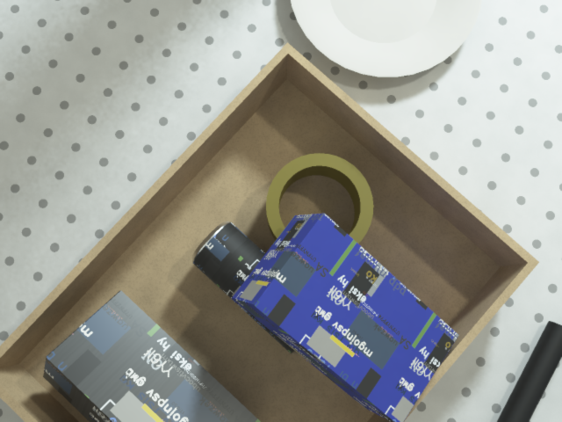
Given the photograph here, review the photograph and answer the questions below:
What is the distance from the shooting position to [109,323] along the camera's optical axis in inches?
22.66

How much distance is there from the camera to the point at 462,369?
25.22 inches

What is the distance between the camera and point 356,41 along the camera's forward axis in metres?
0.68

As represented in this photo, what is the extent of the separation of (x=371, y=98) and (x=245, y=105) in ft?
0.46

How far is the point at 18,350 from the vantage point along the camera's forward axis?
1.960 ft

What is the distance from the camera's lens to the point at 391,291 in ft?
1.80

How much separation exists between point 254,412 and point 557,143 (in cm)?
40.6

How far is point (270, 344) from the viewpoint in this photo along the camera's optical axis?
639 mm

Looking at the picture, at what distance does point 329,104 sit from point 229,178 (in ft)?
0.41

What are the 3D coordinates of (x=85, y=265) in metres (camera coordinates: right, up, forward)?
(-0.171, -0.047, 0.576)

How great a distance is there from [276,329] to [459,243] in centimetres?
22.4

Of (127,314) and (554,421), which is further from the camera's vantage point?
(554,421)

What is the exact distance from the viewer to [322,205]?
65.8 cm

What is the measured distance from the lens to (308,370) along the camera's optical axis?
2.088ft

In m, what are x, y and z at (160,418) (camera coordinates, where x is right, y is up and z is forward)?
(-0.101, -0.174, 0.551)

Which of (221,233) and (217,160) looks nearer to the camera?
(221,233)

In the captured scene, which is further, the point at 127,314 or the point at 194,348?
the point at 194,348

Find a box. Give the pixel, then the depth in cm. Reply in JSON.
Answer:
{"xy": [347, 316], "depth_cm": 53.3}
